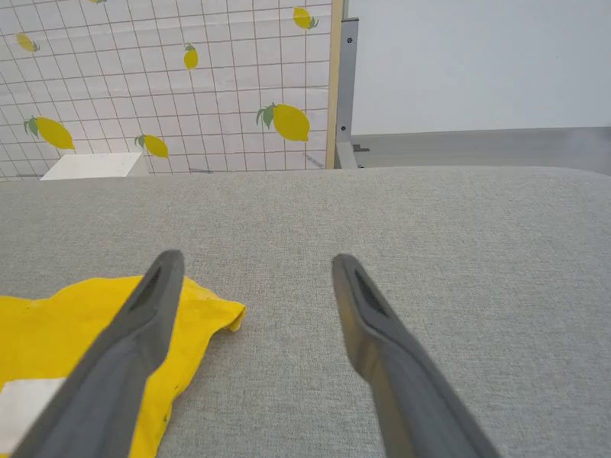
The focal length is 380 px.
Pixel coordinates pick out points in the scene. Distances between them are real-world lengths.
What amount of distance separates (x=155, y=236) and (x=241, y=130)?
592 mm

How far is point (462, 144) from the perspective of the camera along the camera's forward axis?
1.07 m

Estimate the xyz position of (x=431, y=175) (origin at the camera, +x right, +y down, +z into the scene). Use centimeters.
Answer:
(12.3, -5.2, 39.4)

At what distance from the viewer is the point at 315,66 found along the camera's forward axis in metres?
0.76

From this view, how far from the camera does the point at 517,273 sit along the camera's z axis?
28.5 cm

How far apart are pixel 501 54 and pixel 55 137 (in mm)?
1082

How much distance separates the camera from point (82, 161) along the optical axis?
33.23 inches

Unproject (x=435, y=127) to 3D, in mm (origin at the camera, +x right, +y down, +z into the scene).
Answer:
(334, -264, 1041)

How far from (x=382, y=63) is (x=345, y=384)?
0.88 metres

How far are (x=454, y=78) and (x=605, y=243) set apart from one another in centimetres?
74.8

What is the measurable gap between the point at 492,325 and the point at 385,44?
822mm

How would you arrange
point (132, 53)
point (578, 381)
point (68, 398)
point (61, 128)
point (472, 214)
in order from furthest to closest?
point (61, 128)
point (132, 53)
point (472, 214)
point (578, 381)
point (68, 398)

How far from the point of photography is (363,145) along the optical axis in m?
1.08

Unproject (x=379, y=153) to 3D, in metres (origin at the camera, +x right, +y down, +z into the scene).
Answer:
(0.202, -0.209, 1.088)

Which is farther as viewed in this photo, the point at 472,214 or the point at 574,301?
the point at 472,214

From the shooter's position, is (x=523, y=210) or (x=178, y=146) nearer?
(x=523, y=210)

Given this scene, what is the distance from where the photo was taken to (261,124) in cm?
83.9

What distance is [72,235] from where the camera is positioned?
0.30 m

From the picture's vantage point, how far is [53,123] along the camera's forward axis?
819 mm

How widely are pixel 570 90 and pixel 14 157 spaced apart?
55.32 inches

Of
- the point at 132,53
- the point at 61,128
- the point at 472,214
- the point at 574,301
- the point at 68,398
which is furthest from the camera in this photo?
the point at 61,128

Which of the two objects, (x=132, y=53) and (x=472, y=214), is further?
(x=132, y=53)

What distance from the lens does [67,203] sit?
34.6 cm
